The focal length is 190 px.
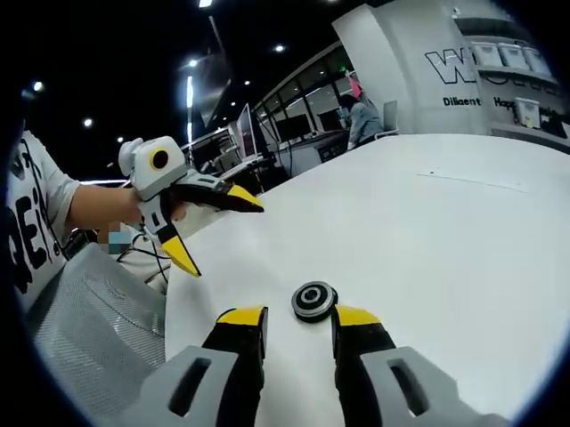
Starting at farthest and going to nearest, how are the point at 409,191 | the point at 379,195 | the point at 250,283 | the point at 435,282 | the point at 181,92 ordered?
the point at 181,92 → the point at 379,195 → the point at 409,191 → the point at 250,283 → the point at 435,282

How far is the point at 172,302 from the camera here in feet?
0.85

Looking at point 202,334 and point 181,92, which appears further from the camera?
point 181,92

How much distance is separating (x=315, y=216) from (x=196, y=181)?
0.729ft

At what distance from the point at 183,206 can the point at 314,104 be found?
4.13 meters

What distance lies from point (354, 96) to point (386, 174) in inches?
79.03

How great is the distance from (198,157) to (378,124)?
3.35 metres

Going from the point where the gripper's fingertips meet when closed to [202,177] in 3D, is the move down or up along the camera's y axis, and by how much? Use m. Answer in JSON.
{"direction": "up", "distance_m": 0.117}

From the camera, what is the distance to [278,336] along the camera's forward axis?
0.513ft

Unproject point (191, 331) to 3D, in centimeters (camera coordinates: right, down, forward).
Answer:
(-13.5, 14.9, 18.8)

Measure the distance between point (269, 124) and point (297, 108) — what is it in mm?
990

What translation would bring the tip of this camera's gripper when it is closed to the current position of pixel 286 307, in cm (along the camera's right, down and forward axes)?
(-1.2, 3.5, 6.3)

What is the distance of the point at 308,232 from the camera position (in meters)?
0.31

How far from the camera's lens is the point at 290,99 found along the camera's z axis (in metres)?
3.88

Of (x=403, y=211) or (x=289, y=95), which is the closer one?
(x=403, y=211)

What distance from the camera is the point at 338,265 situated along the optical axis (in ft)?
0.72

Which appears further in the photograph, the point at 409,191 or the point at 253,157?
the point at 253,157

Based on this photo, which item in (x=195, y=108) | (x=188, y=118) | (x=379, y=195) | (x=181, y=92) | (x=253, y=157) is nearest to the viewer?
(x=379, y=195)

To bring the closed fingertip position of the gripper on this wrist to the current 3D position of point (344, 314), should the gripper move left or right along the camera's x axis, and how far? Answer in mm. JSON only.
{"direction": "right", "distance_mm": 23}

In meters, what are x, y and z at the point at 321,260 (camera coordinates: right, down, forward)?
(0.035, 0.055, 0.240)

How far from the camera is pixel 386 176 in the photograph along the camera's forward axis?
406 mm

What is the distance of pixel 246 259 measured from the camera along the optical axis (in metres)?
0.31

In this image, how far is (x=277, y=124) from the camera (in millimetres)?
2418

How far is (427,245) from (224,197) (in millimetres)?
249

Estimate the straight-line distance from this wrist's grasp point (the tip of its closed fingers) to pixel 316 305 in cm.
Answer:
3.9

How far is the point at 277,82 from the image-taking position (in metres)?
3.54

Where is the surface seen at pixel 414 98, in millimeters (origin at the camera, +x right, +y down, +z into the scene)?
(1387, -1382, 1500)
